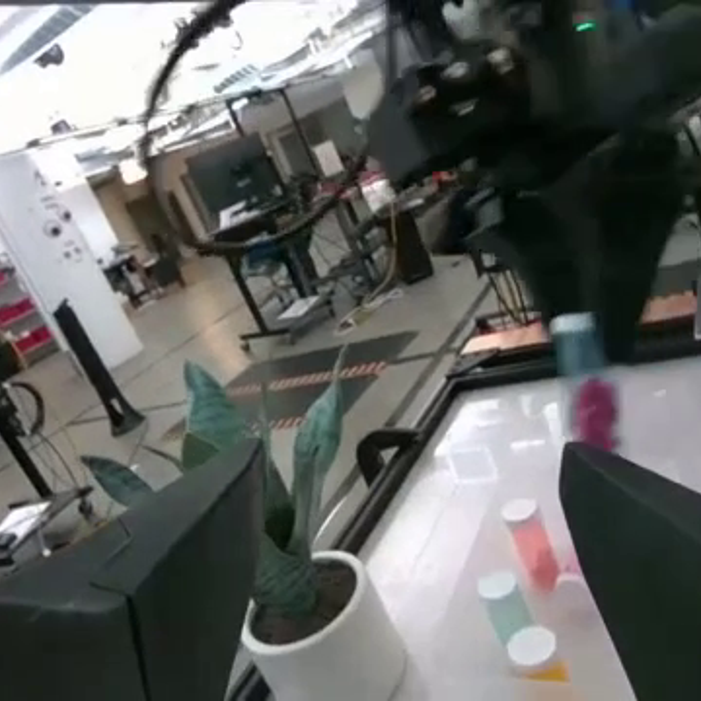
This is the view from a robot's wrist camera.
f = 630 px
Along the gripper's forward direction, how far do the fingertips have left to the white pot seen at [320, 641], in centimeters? About 20.2cm.
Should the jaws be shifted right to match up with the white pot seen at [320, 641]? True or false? False.
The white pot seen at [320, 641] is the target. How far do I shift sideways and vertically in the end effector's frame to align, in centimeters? Left by 3.5cm; down by 23.6cm.
